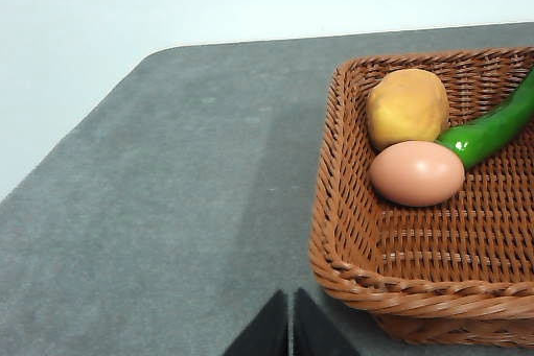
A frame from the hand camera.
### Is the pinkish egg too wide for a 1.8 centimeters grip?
yes

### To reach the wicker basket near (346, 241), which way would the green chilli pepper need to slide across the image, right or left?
left

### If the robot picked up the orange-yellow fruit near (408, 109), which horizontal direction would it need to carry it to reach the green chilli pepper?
right

